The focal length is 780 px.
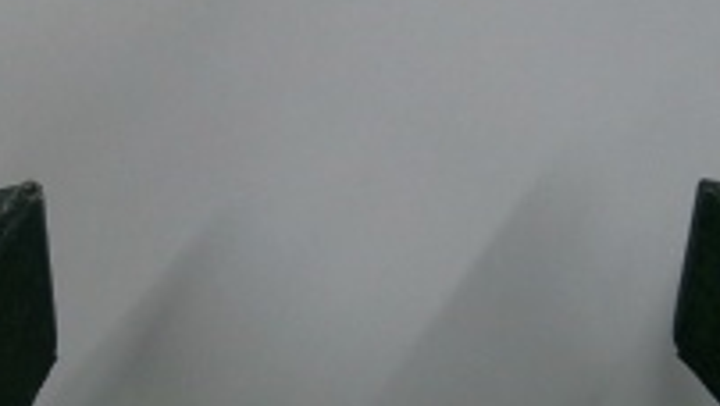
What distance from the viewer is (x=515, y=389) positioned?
11.7 centimetres

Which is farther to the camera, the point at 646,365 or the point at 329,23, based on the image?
the point at 329,23

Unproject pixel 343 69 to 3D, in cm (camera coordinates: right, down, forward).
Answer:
(-0.3, -2.4, 13.6)

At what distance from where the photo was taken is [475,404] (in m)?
0.12

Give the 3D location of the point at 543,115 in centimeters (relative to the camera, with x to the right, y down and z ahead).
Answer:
(3.0, -1.5, 13.2)

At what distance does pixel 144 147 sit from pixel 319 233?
0.03 m

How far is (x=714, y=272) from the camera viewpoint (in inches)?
3.67

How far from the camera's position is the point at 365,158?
0.426 ft

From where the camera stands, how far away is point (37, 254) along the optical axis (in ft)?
0.29

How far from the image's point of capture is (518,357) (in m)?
0.12

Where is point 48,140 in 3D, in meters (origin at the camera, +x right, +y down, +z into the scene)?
(-0.055, -0.011, 0.131)

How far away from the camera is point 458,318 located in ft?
0.40

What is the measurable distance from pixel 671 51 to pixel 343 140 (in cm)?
5.8

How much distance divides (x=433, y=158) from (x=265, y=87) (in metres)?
0.03

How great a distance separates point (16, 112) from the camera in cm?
13.4

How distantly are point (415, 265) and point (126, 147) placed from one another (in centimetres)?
5.3

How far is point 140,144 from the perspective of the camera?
13.1 centimetres

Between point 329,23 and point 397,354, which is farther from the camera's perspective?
point 329,23

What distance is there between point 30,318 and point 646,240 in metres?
0.09

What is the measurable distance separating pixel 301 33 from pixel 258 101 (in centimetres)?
1.5
